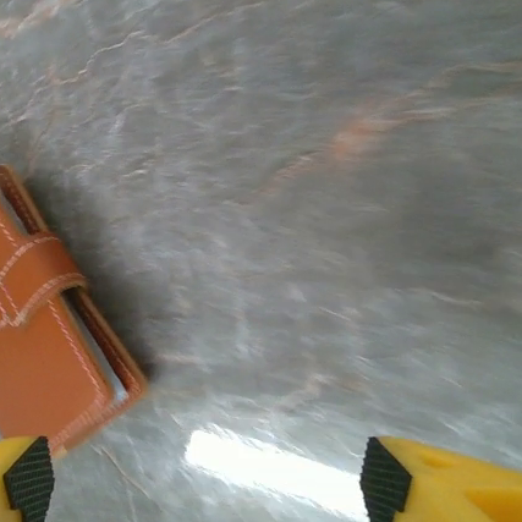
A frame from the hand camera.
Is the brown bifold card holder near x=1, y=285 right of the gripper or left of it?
left
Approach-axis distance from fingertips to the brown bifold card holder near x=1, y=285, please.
roughly 8.1 centimetres
